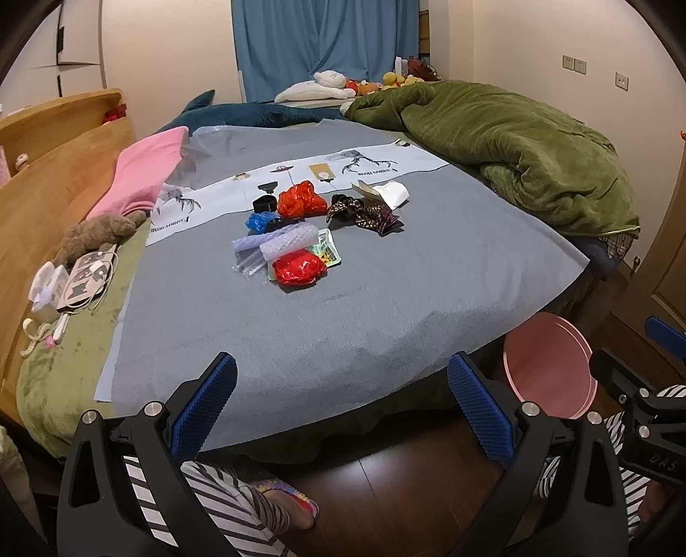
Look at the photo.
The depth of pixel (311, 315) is 14.1 in.
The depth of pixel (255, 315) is 14.2 in.
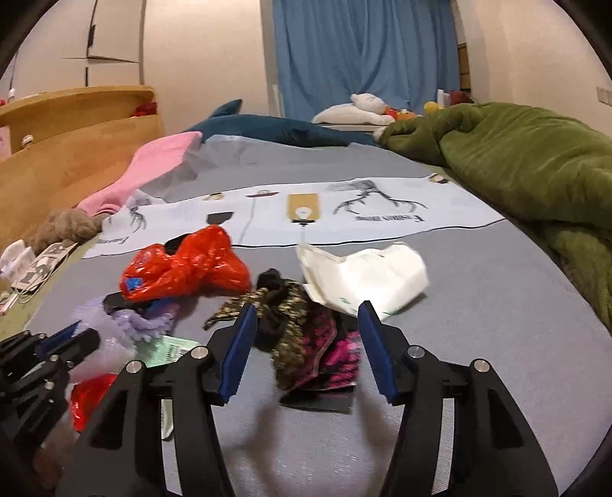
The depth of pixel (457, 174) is 22.1 in.
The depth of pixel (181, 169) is 29.9 in.
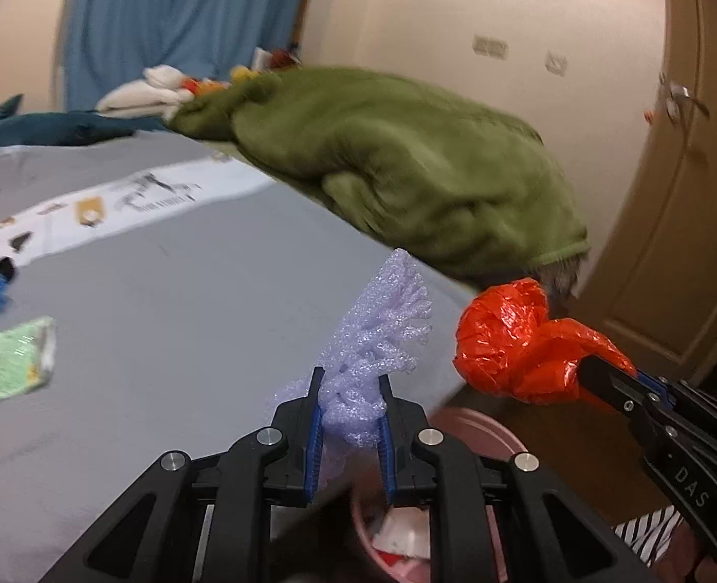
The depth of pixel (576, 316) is 34.3 in.
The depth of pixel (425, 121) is 19.0 in.
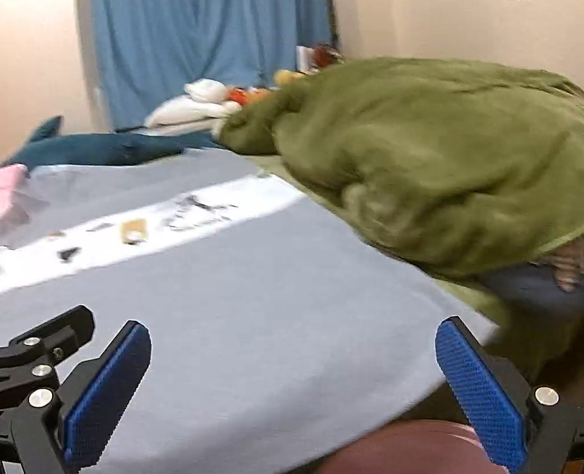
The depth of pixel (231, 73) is 80.1 in.
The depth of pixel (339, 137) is 24.8 in.
